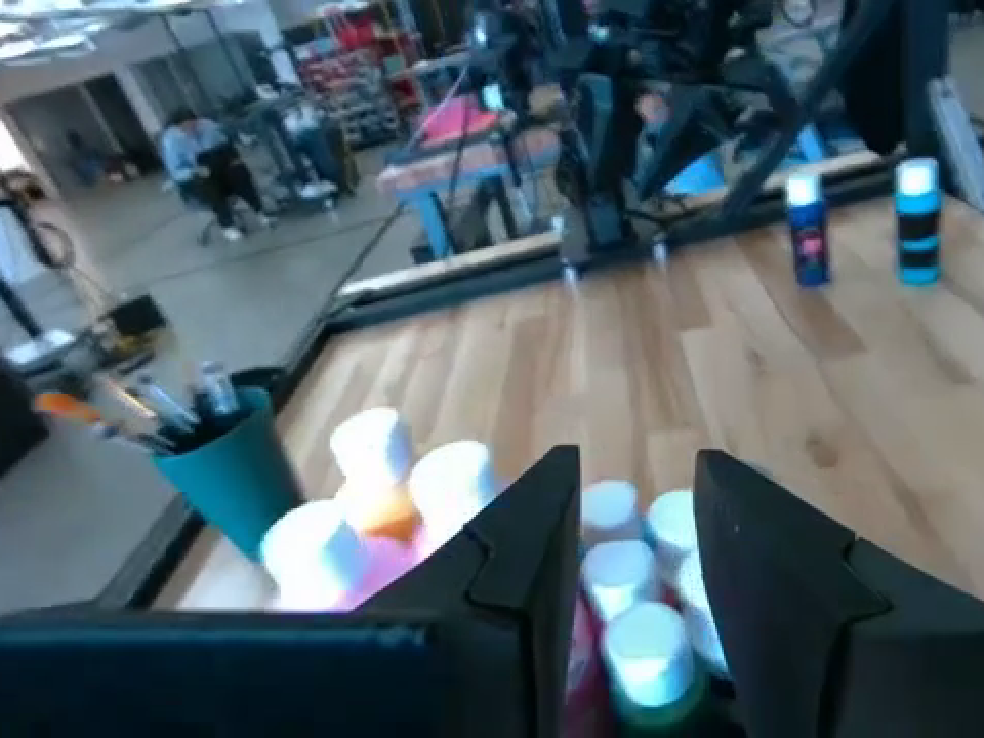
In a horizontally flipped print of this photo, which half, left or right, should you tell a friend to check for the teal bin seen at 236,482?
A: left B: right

B: right

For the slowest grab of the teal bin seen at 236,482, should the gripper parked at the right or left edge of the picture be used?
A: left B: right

B: right

